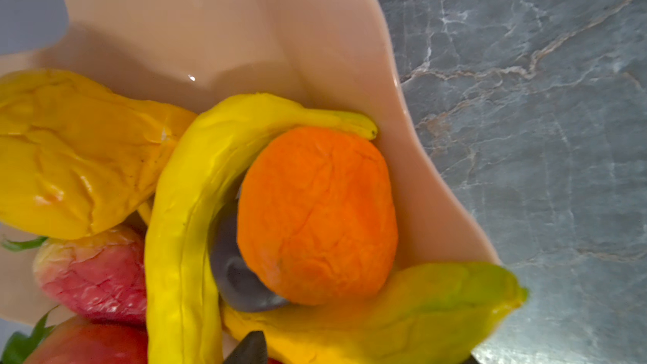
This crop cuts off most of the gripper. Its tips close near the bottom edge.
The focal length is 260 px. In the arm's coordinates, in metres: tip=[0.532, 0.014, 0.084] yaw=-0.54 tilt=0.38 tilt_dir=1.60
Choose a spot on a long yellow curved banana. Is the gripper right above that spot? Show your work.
Long yellow curved banana: at (195, 344)
Where the gripper would land: (342, 346)
Offset right in the image ≈ -0.065 m
Offset up in the image ≈ -0.010 m
Image right, in the arm's axes = (cos(yaw), sin(yaw)) = (cos(-0.54), sin(-0.54)) = (0.858, -0.514)
Image up, in the arm's axes = (-sin(yaw), cos(yaw)) = (0.514, 0.858)
Move = offset right · image right + offset up · image up = -0.065 · (0.858, -0.514) + (-0.010) · (0.514, 0.858) = (-0.061, 0.025) m
Goal = tip + move = (0.532, 0.014) + (-0.061, 0.025) = (0.471, 0.039) m
Length of the move = √((-0.061)² + 0.025²) = 0.066 m
Lined up (within 0.02 m)? 0.066 ≥ 0.02, so no
